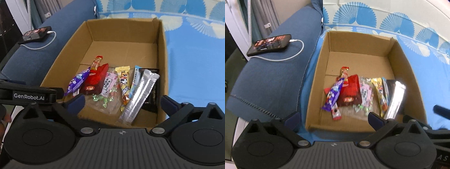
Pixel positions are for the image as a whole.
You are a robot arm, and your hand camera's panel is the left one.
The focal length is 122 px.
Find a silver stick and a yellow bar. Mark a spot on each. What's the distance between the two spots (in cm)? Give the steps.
Silver stick: at (140, 95), depth ≈ 27.1 cm
Yellow bar: at (124, 83), depth ≈ 30.2 cm
Difference across the image ≈ 4.6 cm
Depth difference = 30.2 − 27.1 = 3.1 cm
Straight-line distance = √(difference across the image² + depth difference²) = √(4.6² + 3.1²) = 5.5 cm
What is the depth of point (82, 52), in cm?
42.8
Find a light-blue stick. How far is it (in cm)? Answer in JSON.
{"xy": [135, 81], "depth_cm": 31.6}
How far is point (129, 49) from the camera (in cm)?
43.8
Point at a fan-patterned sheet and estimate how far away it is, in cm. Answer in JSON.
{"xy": [204, 63], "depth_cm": 37.3}
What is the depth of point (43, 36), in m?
0.339
